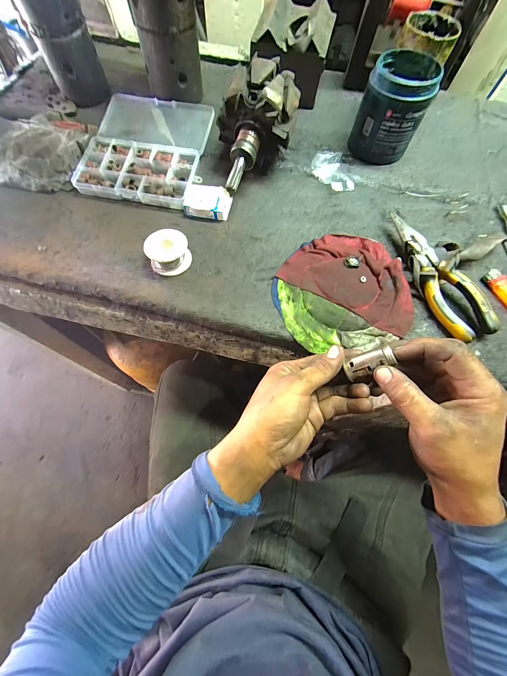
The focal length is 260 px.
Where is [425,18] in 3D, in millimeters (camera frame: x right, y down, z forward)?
(250, -463, 373)

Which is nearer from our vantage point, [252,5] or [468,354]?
[468,354]

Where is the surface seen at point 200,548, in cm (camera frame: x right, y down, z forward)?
(-4.7, 18.7, 22.9)

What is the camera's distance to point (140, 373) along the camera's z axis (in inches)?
25.66

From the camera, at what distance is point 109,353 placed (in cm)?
66.3

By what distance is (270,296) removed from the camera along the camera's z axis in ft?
1.084

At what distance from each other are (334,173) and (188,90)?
0.936ft

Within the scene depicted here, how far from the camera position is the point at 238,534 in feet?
1.232

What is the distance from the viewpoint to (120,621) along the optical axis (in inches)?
8.64

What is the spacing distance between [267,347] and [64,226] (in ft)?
1.121

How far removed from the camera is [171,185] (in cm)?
38.2

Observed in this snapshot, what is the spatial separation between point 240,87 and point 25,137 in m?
0.355

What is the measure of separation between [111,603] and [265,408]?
0.679ft

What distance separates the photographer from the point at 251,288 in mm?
336

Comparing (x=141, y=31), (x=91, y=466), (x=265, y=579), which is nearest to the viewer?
(x=265, y=579)

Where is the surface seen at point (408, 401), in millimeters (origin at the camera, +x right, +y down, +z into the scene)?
(128, 52, 212)

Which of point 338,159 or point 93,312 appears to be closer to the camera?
point 93,312

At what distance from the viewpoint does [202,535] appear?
8.92 inches

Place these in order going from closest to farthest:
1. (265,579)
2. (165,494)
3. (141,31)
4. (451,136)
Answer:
(165,494), (265,579), (141,31), (451,136)

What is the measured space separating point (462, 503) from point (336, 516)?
27.4 centimetres

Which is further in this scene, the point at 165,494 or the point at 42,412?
the point at 42,412

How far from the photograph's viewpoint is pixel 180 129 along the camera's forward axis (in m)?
0.423

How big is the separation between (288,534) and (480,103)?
0.844m
